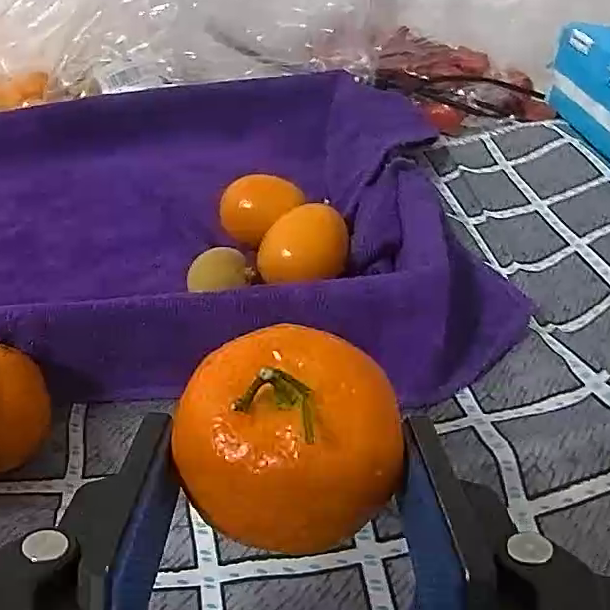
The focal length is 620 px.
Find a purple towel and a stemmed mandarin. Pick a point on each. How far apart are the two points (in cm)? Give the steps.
Purple towel: pixel (97, 196), depth ≈ 31.3 cm
Stemmed mandarin: pixel (288, 437), depth ≈ 9.8 cm
Gap in the image plane ≈ 12.3 cm
Depth gap = 31.3 - 9.8 = 21.5 cm
Straight-line distance = √(gap in the image plane² + depth gap²) = √(12.3² + 21.5²) = 24.8 cm
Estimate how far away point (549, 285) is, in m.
0.235
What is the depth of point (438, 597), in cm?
7.7
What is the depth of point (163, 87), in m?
0.349
